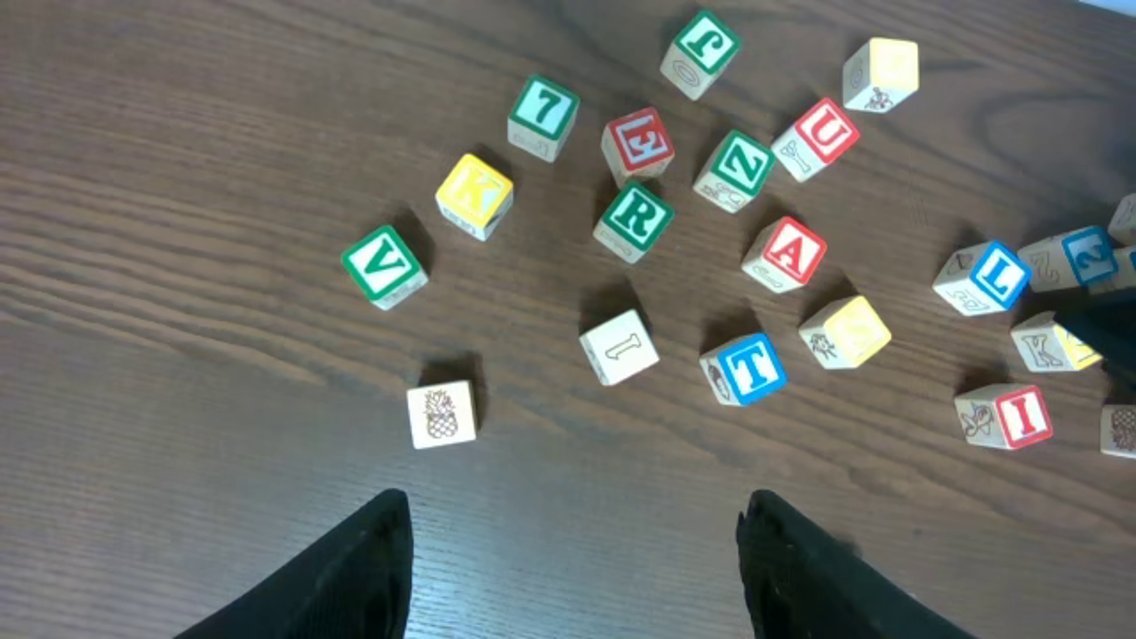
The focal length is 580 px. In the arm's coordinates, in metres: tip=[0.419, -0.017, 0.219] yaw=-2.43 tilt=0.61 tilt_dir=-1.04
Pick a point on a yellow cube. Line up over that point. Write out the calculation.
Yellow cube: at (474, 194)
Where the gripper would land: (515, 438)
Offset right in the picture ≈ -0.025 m
Offset up in the picture ≈ 0.126 m
Picture right, in the arm's axes = (cos(yaw), sin(yaw)) = (cos(-2.43), sin(-2.43)) = (-0.757, -0.653)
Picture up, in the arm's axes = (-sin(yaw), cos(yaw)) = (0.653, -0.757)
Move = offset right × picture right + offset up × picture up = -0.025 × (-0.757, -0.653) + 0.126 × (0.653, -0.757) = (0.101, -0.079) m
New position = tip + move = (0.419, -0.017) + (0.101, -0.079) = (0.520, -0.096) m
Distance to move = √(0.101² + (-0.079)²) = 0.128 m
Lined up already (within 0.02 m)? 0.128 ≥ 0.02, so no
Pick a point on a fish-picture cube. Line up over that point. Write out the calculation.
Fish-picture cube: at (984, 276)
Where the gripper would land: (515, 438)
Offset right in the picture ≈ 0.262 m
Offset up in the picture ≈ 0.094 m
Picture right, in the arm's axes = (cos(yaw), sin(yaw)) = (cos(-2.43), sin(-2.43)) = (-0.757, -0.653)
Picture up, in the arm's axes = (-sin(yaw), cos(yaw)) = (0.653, -0.757)
Move = offset right × picture right + offset up × picture up = 0.262 × (-0.757, -0.653) + 0.094 × (0.653, -0.757) = (-0.137, -0.242) m
New position = tip + move = (0.419, -0.017) + (-0.137, -0.242) = (0.282, -0.259) m
Distance to move = √((-0.137)² + (-0.242)²) = 0.278 m
Lined up already (within 0.02 m)? 0.278 ≥ 0.02, so no
